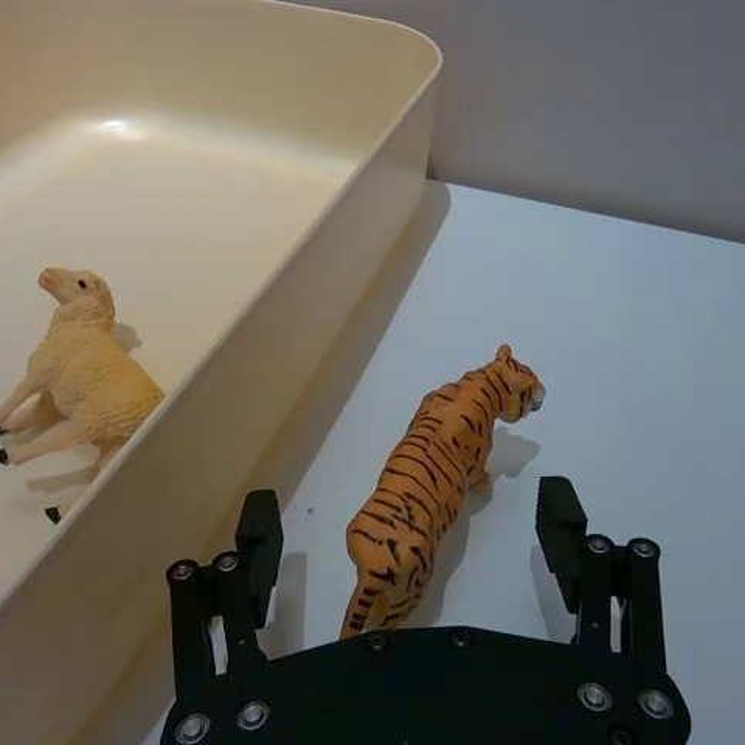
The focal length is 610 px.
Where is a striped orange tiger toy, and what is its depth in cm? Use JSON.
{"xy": [398, 531], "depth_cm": 14.9}
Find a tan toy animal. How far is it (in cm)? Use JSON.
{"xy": [90, 384], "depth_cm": 20.8}
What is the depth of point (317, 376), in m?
0.25
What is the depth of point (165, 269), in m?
0.30
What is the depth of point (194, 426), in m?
0.15
